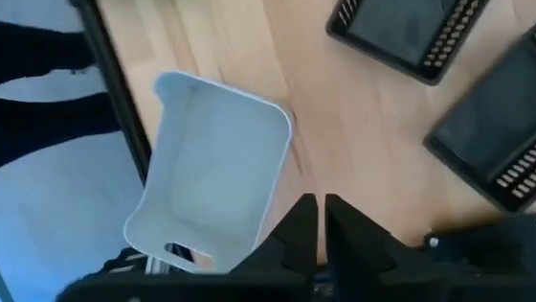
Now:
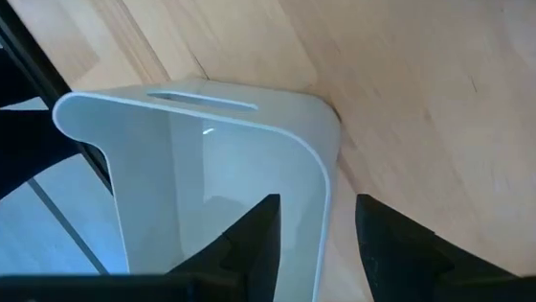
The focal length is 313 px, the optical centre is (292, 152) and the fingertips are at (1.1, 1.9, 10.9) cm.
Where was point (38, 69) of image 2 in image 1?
[110, 60]
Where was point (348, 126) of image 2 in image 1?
[299, 124]
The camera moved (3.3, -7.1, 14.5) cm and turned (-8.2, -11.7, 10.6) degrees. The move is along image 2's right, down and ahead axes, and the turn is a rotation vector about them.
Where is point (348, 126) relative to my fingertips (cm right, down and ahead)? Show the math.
Match in image 1: (299, 124)
Lens distortion: small
Corrected for the turn = (299, 124) rotated by (8.2, 11.7, -10.6) degrees = (355, 70)
Parallax in y = 70 - 126 = -56 px
Pixels from centre = 70 - 152 = -82 px
Depth = (focal length * move down - pixels from centre * move ahead) / parallax = (313 * (-7.1) - (-82) * 14.5) / (-56) = (-2222.3 - (-1189)) / (-56) = -1033.3 / (-56) = 18.5 cm
Right of the camera = (x - centre x) * depth / focal length = (348 - 292) * 18.5 / 313 = 3.3 cm
Down from the camera = (y - centre y) * depth / focal length = (126 - 152) * 18.5 / 313 = -1.5 cm
From the fingertips = (right, down, depth) - fingertips = (3.3, -1.5, 18.5) - (1.1, 1.9, 10.9) = (2.2, -3.4, 7.6) cm
Would closing now pinch that exact spot? no
